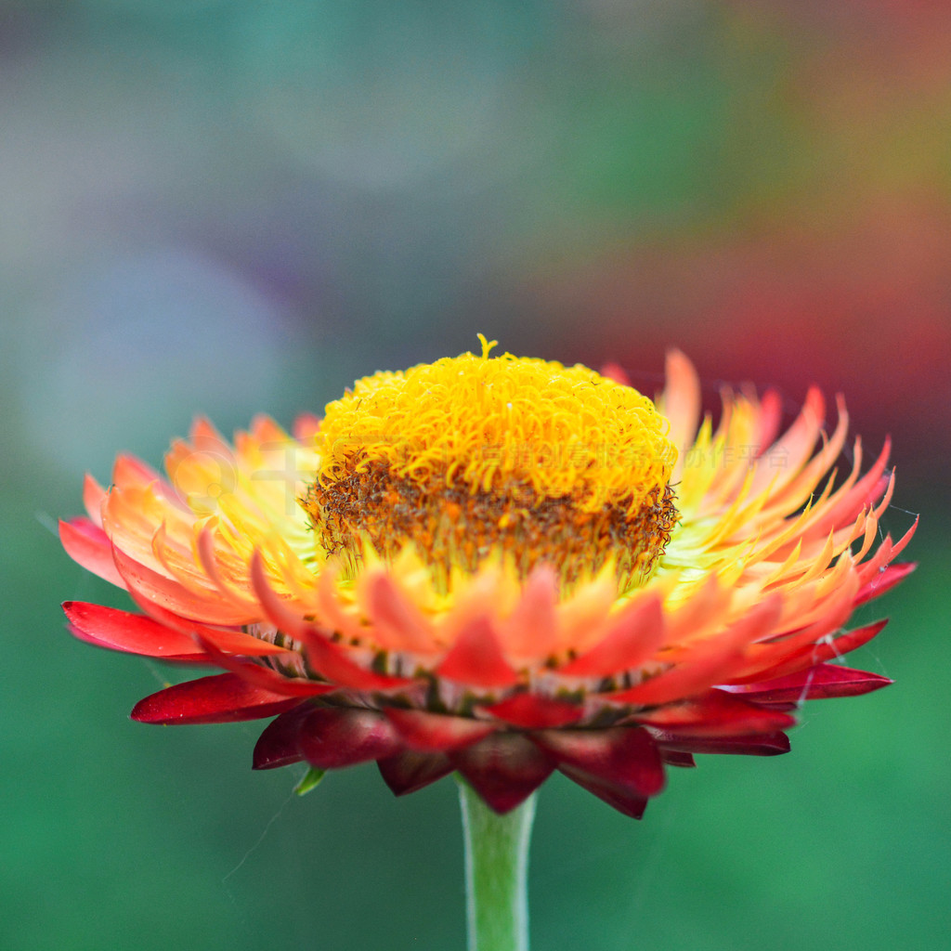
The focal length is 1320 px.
Longest side of the flower near (501, 578) — how long in mm? Tell me briefly. Best guess, 53 mm.
The yellow disc floret near (497, 463) is how far from the red petal near (156, 635) in mm? Tell me briefly. Somewhere around 24 mm.
What is the maximum extent of the yellow disc floret near (497, 463) in mm? Tell me briefly. 23 mm, roughly.
Give me the range from the camera to the red petal near (156, 635). [mm] Answer in a sentence. The depth is 83 mm.
